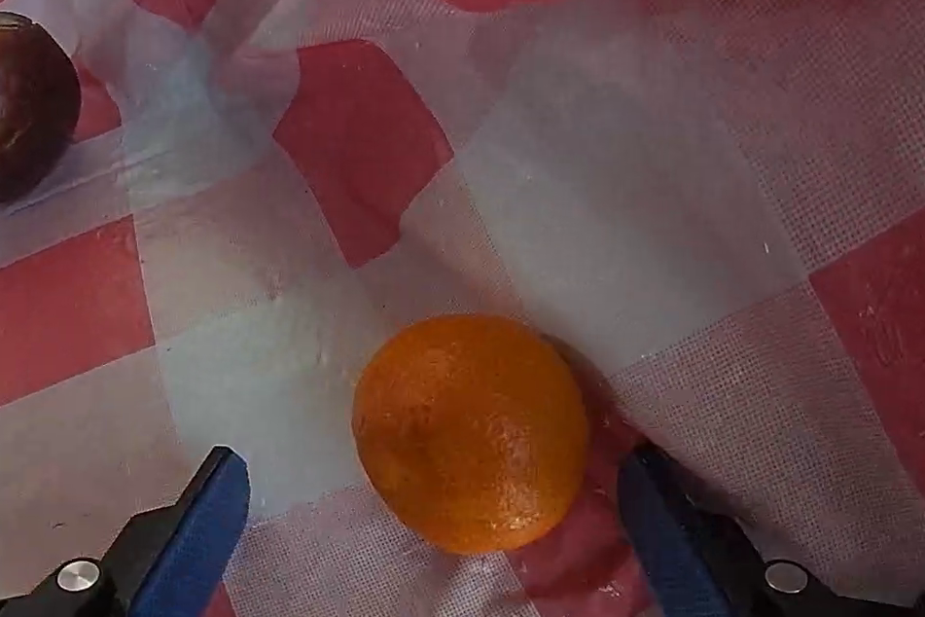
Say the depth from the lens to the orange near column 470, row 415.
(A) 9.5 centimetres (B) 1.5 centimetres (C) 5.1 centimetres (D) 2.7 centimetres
(A) 9.5 centimetres
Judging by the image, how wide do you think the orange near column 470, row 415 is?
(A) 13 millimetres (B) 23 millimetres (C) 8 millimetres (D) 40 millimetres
(D) 40 millimetres
